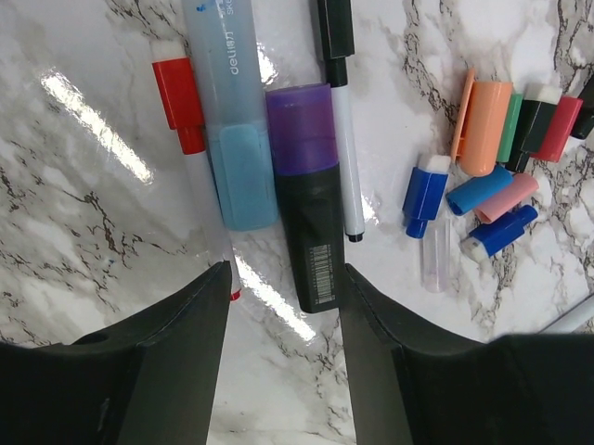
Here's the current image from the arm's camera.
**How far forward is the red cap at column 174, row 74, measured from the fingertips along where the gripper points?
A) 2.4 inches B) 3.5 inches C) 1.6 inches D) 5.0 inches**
C) 1.6 inches

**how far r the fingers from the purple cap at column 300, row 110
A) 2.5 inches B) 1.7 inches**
A) 2.5 inches

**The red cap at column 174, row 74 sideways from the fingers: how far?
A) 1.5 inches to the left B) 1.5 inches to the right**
A) 1.5 inches to the left

